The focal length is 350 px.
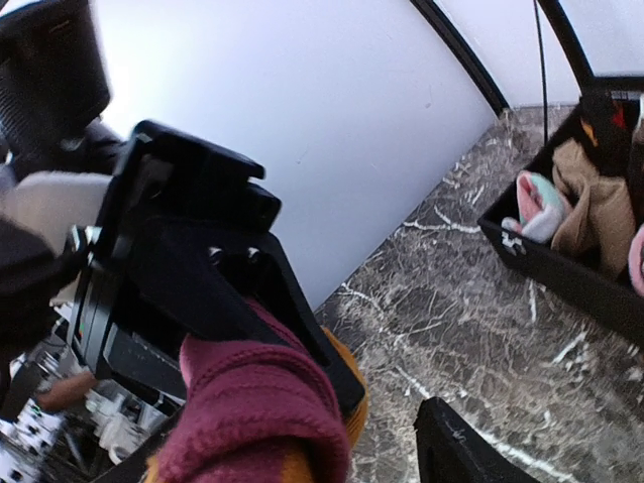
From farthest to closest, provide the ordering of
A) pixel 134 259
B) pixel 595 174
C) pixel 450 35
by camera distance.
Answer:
pixel 450 35 > pixel 595 174 > pixel 134 259

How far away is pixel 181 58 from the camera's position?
0.52 m

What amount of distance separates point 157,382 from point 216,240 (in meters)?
0.05

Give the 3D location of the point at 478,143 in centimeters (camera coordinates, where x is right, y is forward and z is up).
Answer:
(31.6, 62.9, 19.6)

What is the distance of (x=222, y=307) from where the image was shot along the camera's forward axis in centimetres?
9.0

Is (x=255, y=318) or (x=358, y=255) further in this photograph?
(x=358, y=255)

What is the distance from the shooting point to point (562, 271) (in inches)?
9.74

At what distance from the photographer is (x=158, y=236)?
0.09m

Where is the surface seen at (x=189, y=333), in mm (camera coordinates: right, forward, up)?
(-39, 94, -27)

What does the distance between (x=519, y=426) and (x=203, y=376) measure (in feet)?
0.93

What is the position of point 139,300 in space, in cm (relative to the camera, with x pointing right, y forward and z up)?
(-5.9, 10.1, -1.9)

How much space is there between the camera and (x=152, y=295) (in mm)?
93

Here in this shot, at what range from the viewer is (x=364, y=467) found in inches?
12.37

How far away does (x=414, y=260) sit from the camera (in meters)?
0.53

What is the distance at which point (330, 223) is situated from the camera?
2.156 ft

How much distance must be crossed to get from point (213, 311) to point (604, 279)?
0.26 metres

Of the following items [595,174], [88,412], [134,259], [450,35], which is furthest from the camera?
[88,412]

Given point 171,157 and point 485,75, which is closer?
point 171,157

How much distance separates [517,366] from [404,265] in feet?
0.92

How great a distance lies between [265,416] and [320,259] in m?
0.60

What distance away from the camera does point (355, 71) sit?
0.61 m

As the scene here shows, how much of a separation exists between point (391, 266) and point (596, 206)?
1.185 feet

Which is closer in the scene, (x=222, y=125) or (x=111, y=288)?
(x=111, y=288)
